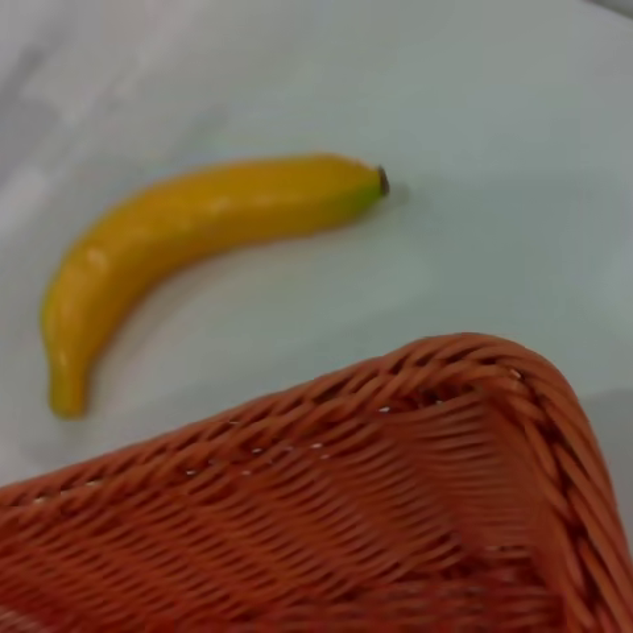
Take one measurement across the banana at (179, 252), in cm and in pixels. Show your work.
True size ~ 14.6 cm
Opposite edges: (44, 349), (319, 154)
Apparent size = sqrt((319 - 44)**2 + (349 - 154)**2) = 337 px
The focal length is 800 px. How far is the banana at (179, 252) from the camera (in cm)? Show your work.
Depth = focal length * true size / apparent size = 800 * 14.6 / 337 = 34.7 cm
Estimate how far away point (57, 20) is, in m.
0.501
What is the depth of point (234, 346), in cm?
36.1
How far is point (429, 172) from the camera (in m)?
0.377
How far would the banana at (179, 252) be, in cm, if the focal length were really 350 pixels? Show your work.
Depth = focal length * true size / apparent size = 350 * 14.6 / 337 = 15.2 cm
